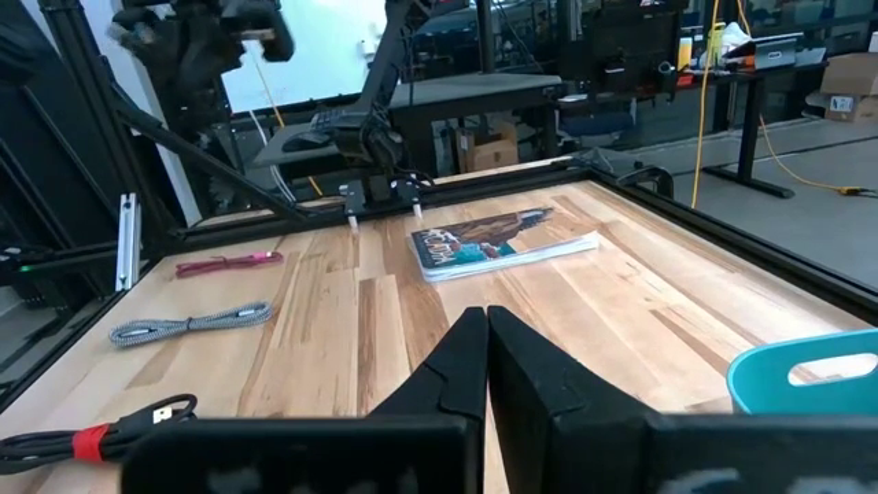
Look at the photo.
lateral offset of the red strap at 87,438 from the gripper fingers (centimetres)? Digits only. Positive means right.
-26.0

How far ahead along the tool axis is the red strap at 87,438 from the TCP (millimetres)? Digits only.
142

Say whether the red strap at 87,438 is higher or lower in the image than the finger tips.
lower

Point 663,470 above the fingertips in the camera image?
no

